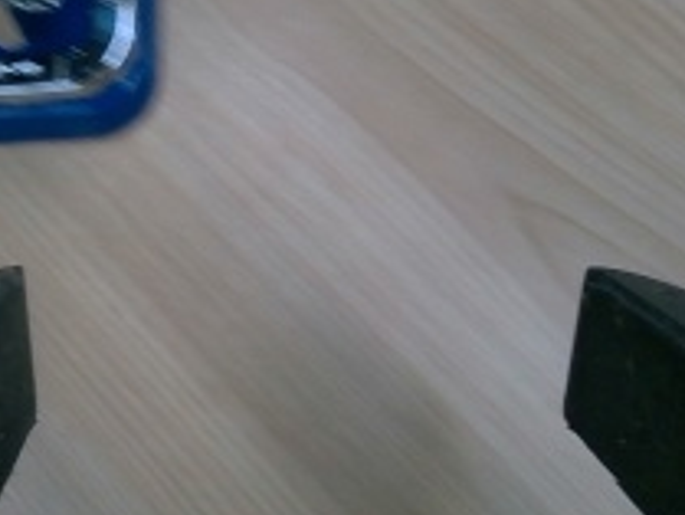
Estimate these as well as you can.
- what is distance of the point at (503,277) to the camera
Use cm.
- 15.5 cm.
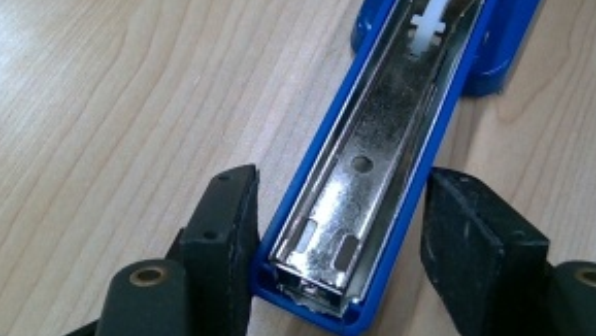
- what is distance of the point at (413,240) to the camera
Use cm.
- 11.6 cm.
